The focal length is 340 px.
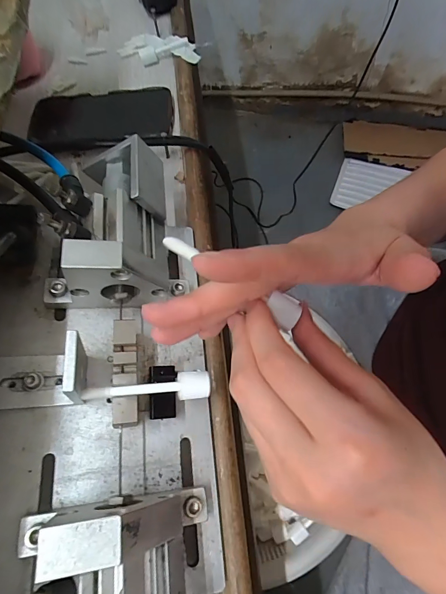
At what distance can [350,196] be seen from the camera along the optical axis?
4.122 ft

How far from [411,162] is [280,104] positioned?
57.9 cm

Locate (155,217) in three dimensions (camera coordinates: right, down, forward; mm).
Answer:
(-54, -63, 270)

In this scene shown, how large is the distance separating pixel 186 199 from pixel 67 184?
134mm

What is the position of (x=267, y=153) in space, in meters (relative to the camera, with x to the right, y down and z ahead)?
(0.179, -0.576, 1.360)

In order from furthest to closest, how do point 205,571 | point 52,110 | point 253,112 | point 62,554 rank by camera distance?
point 253,112
point 52,110
point 205,571
point 62,554

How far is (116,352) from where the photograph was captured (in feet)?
0.765

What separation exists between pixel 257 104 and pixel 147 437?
5.047ft

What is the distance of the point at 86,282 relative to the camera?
0.228 meters

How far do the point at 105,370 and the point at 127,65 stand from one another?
0.415m

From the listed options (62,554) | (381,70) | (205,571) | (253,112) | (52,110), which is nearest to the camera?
(62,554)

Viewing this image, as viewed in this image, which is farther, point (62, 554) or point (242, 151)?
point (242, 151)

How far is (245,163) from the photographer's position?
133.9 centimetres

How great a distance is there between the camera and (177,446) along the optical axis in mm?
247

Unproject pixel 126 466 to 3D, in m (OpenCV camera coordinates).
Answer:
(-0.066, 0.117, 0.233)

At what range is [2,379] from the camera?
0.754 feet

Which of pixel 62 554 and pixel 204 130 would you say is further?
pixel 204 130

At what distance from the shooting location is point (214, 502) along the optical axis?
0.779ft

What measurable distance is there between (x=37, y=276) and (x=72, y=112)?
252 millimetres

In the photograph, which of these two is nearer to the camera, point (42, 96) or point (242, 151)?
point (42, 96)

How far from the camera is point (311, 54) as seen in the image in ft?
3.934

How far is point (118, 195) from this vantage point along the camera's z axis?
242 mm

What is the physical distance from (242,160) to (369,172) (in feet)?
1.576
